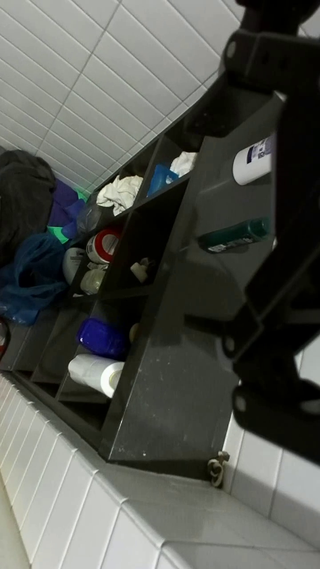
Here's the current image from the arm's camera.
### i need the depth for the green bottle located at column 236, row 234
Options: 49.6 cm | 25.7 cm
49.6 cm

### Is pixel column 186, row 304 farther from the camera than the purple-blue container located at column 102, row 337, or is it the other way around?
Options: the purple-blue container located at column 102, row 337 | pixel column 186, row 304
the purple-blue container located at column 102, row 337

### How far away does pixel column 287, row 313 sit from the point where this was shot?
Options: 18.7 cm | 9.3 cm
9.3 cm

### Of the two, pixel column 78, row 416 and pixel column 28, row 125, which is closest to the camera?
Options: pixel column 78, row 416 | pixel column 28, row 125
pixel column 78, row 416

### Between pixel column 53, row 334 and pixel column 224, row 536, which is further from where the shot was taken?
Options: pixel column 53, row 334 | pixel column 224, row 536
pixel column 53, row 334

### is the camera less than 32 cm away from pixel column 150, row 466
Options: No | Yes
No

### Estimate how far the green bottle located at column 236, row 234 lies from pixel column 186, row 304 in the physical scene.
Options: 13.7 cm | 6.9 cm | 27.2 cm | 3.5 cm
13.7 cm

